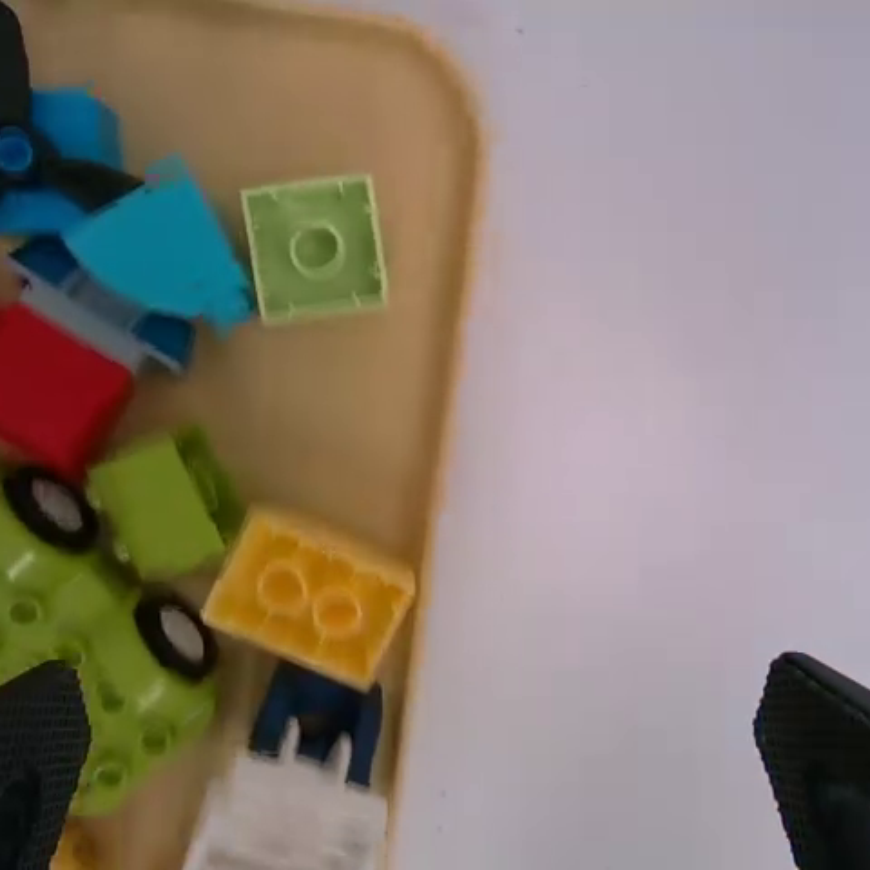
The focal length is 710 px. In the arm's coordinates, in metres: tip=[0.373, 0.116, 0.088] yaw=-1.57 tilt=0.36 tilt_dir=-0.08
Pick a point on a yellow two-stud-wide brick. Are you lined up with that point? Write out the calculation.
Yellow two-stud-wide brick: pixel (310, 597)
Spot straight below the gripper: (412, 522)
Offset right in the image ~ -0.028 m
Offset up in the image ~ -0.016 m
Image right, in the arm's axes = (cos(yaw), sin(yaw)) = (cos(-1.57), sin(-1.57)) = (0.001, -1.000)
Image up, in the arm's axes = (-sin(yaw), cos(yaw)) = (1.000, 0.001)
Move = offset right * image right + offset up * image up = -0.028 * (0.001, -1.000) + (-0.016) * (1.000, 0.001) = (-0.016, 0.028) m
New position = tip + move = (0.373, 0.116) + (-0.016, 0.028) = (0.357, 0.144) m
Distance to move = sqrt((-0.016)**2 + 0.028**2) = 0.032 m
Lined up (within 0.02 m)? 0.032 >= 0.02, so no
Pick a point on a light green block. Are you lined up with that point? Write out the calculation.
Light green block: pixel (318, 251)
Spot straight below the gripper: (412, 522)
Offset right in the image ~ -0.024 m
Offset up in the image ~ 0.074 m
Image right, in the arm's axes = (cos(yaw), sin(yaw)) = (cos(-1.57), sin(-1.57)) = (0.001, -1.000)
Image up, in the arm's axes = (-sin(yaw), cos(yaw)) = (1.000, 0.001)
Move = offset right * image right + offset up * image up = -0.024 * (0.001, -1.000) + 0.074 * (1.000, 0.001) = (0.074, 0.024) m
New position = tip + move = (0.373, 0.116) + (0.074, 0.024) = (0.447, 0.140) m
Distance to move = sqrt(0.074**2 + 0.024**2) = 0.078 m
Lined up (within 0.02 m)? 0.078 >= 0.02, so no
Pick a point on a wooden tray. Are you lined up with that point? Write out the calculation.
Wooden tray: pixel (452, 336)
Spot straight below the gripper: (412, 522)
Offset right in the image ~ 0.011 m
Offset up in the image ~ 0.054 m
Image right, in the arm's axes = (cos(yaw), sin(yaw)) = (cos(-1.57), sin(-1.57)) = (0.001, -1.000)
Image up, in the arm's axes = (-sin(yaw), cos(yaw)) = (1.000, 0.001)
Move = offset right * image right + offset up * image up = 0.011 * (0.001, -1.000) + 0.054 * (1.000, 0.001) = (0.054, -0.011) m
New position = tip + move = (0.373, 0.116) + (0.054, -0.011) = (0.427, 0.105) m
Distance to move = sqrt(0.054**2 + (-0.011)**2) = 0.055 m
Lined up (within 0.02 m)? 0.055 >= 0.02, so no
